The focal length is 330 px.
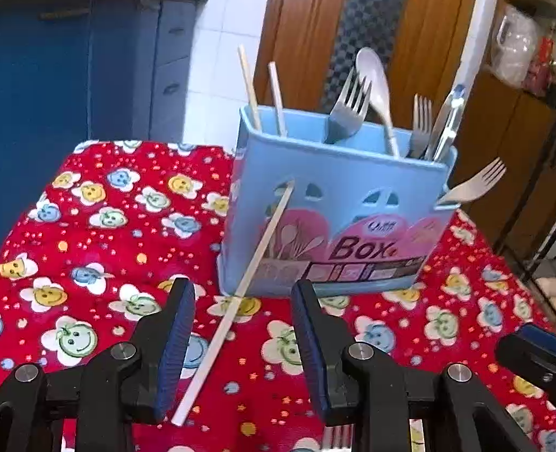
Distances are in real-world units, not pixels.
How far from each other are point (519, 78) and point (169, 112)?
1387 mm

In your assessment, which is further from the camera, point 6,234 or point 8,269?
point 6,234

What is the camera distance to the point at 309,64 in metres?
1.27

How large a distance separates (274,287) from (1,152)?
52.2cm

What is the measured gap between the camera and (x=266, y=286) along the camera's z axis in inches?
10.08

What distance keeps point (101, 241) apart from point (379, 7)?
4.456 ft

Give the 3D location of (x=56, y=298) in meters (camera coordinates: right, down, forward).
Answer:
(-0.164, 0.058, 0.206)

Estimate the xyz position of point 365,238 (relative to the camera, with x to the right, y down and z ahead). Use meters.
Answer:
(0.064, 0.010, 0.238)

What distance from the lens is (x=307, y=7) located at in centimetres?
112.5

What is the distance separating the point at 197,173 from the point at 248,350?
25.2 centimetres

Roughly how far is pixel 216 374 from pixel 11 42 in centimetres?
56.2

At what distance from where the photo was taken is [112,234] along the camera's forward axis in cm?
27.8

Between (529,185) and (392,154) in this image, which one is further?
(529,185)

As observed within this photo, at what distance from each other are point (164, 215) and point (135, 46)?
0.73 metres

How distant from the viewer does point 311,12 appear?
1135mm

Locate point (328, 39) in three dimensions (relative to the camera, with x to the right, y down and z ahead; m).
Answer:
(0.221, -0.755, 1.199)

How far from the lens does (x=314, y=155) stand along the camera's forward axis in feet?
0.63

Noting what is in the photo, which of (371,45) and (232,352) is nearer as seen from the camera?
(232,352)

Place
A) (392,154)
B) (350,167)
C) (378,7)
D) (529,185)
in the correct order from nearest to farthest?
1. (350,167)
2. (392,154)
3. (529,185)
4. (378,7)

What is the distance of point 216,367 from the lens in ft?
0.65

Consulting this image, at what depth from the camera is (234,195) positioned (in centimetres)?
23.4

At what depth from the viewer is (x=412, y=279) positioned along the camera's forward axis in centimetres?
30.2

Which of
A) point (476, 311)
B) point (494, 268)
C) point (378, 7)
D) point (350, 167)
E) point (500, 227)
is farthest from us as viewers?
point (378, 7)
